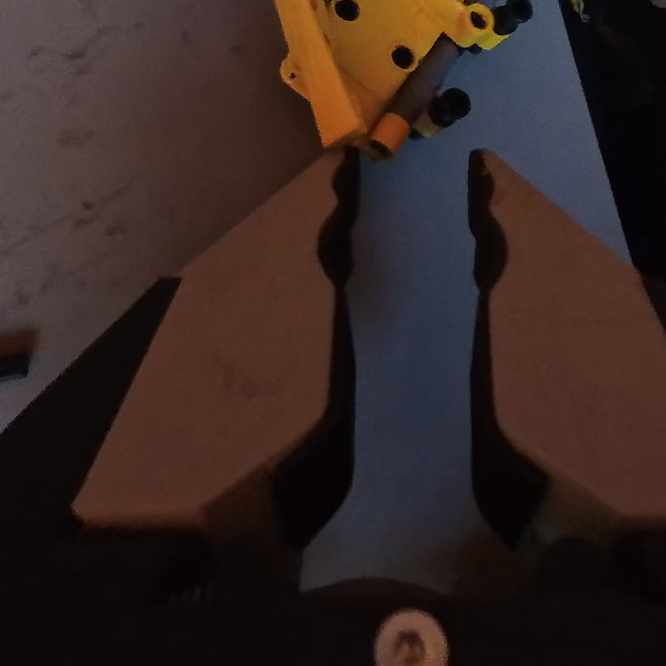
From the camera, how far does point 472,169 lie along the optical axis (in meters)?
0.12

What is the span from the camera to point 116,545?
0.07 metres

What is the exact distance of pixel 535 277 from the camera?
3.59 inches

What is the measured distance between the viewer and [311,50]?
0.12 meters

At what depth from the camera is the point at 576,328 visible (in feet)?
0.27

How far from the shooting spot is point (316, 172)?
117mm

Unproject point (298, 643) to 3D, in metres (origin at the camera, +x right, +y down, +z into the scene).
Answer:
(-0.002, 0.024, 0.057)

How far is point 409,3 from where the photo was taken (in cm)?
12.1

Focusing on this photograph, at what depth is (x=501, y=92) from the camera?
0.17 m

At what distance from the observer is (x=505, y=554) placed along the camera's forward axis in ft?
0.62
